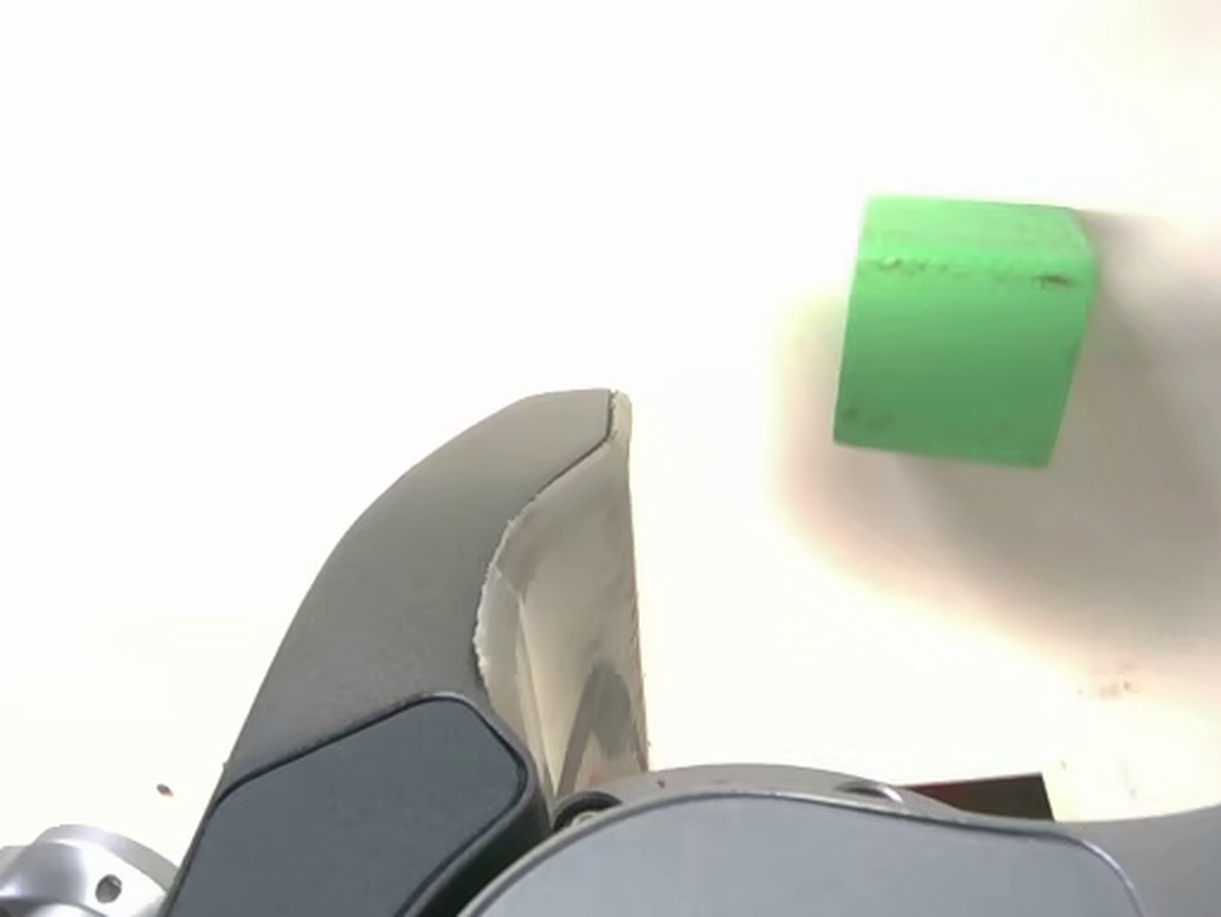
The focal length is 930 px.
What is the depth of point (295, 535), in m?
0.29
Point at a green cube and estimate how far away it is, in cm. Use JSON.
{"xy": [963, 331], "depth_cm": 16.2}
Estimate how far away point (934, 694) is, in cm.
25.2
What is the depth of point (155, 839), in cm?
39.9
